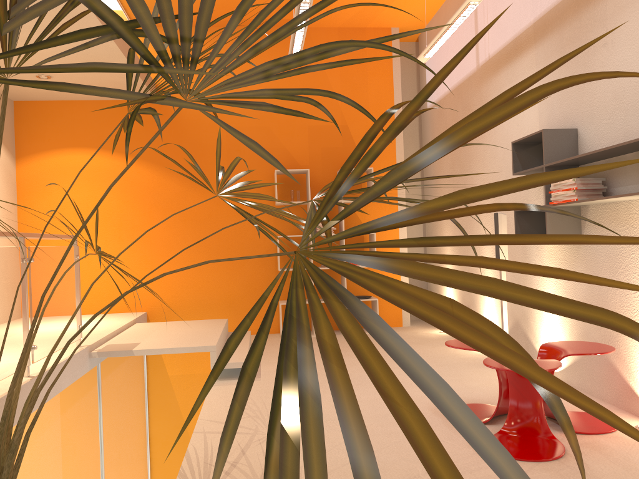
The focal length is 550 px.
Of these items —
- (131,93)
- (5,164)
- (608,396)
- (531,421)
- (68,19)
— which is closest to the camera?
(131,93)

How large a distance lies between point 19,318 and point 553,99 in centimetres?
395

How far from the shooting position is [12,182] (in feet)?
21.3

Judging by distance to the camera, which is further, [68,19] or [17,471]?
[68,19]

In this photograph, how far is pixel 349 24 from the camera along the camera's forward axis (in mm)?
6951

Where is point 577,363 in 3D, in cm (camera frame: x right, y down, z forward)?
(184, 88, 395)

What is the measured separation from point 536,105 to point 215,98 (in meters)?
3.71

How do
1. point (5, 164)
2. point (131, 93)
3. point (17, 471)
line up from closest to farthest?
point (131, 93) < point (17, 471) < point (5, 164)

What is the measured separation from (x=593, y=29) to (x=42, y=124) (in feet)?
19.5

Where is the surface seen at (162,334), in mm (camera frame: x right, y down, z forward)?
(-1491, 904, 5257)

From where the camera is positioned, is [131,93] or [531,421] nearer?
[131,93]

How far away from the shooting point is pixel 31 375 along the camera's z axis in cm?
349

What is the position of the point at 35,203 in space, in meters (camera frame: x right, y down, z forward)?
(-3.41, -0.43, 6.64)

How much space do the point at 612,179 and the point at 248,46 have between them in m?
3.05

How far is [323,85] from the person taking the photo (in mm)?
7019

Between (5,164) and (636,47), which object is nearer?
(636,47)

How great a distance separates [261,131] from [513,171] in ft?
11.7

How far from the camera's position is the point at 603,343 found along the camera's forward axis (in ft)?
12.0

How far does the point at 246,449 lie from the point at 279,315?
12.8ft

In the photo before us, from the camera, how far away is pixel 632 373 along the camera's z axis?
3364 millimetres

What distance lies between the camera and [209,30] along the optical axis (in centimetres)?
688

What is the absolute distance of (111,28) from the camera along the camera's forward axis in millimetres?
1000

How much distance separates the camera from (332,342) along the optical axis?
74 centimetres
